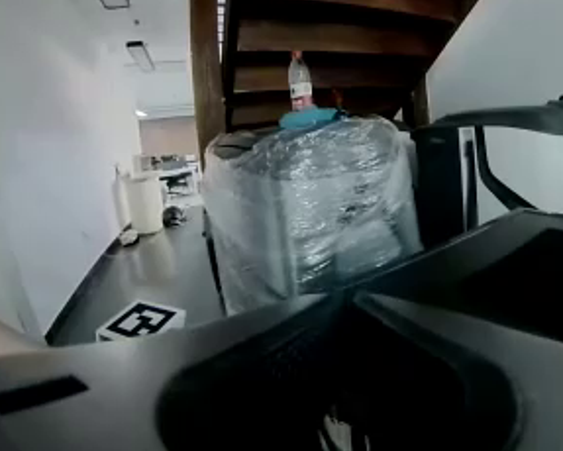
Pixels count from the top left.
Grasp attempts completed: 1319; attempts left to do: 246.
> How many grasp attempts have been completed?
1319 grasp attempts
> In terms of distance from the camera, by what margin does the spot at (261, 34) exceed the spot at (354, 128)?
The spot at (261, 34) is farther by 0.51 metres.
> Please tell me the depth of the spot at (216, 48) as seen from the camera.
That's 1.35 metres.
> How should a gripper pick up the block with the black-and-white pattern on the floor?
Grip it by its opposite sides so the printed pattern stays uncovered and undamaged.
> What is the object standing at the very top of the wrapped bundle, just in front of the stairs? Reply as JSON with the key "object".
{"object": "plastic bottle"}
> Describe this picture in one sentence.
A large bundle wrapped in clear plastic sits under a wooden staircase beside a hallway, with a bottle on top of it and a block with a black-and-white marker on the floor nearby.
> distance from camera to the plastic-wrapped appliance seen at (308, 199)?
It's 0.66 metres away.
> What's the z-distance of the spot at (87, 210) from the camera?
Roughly 3.02 metres from the viewpoint.
